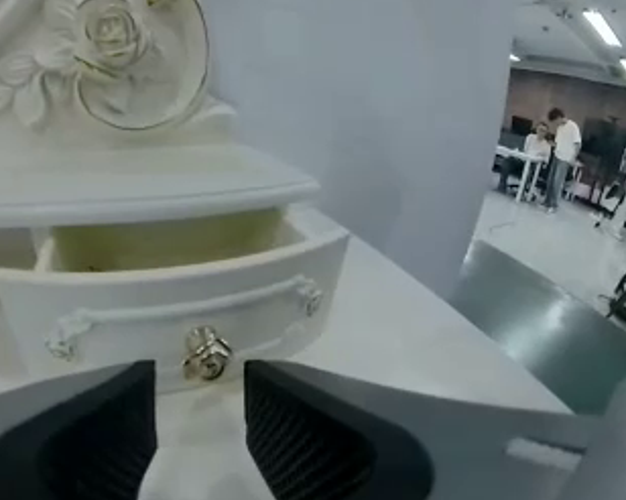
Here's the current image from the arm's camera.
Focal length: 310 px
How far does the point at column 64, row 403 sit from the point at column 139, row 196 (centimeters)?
10.4 cm
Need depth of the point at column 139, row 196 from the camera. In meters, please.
0.132 m
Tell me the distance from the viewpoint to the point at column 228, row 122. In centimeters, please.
26.7 cm
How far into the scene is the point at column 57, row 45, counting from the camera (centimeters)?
14.8 cm
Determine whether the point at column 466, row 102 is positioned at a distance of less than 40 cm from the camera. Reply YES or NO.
NO
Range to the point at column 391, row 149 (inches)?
17.3 in
